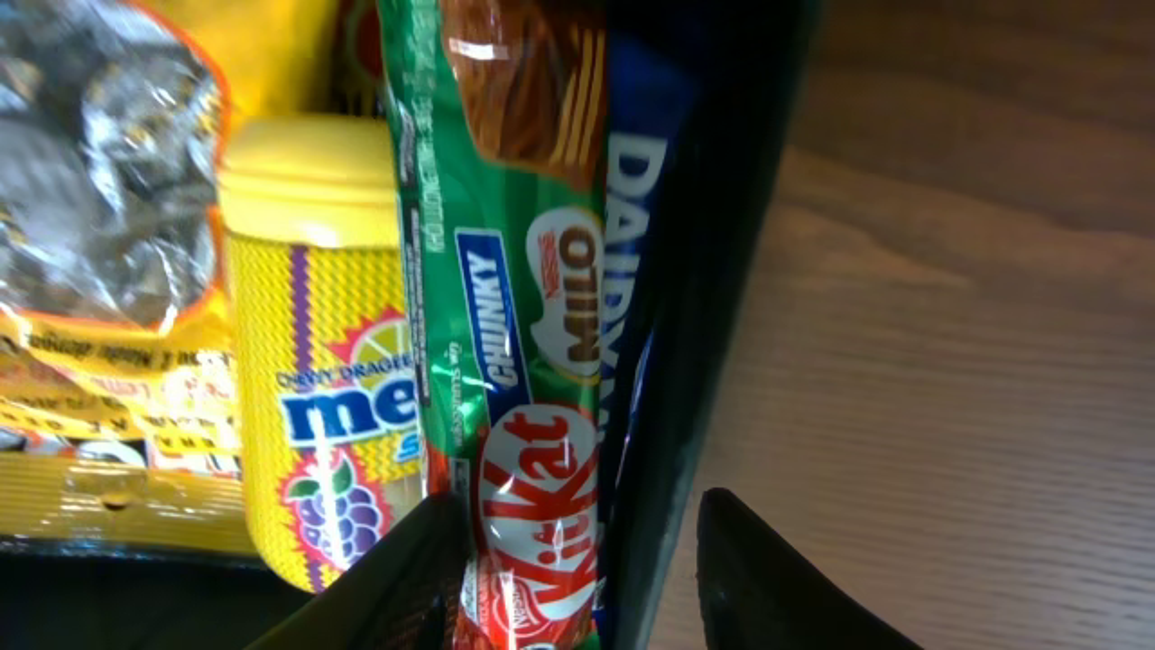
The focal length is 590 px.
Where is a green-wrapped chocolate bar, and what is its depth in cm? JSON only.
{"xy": [495, 62], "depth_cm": 7.6}
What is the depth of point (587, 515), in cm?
9.8
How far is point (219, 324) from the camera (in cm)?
13.7
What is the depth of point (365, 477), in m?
0.108
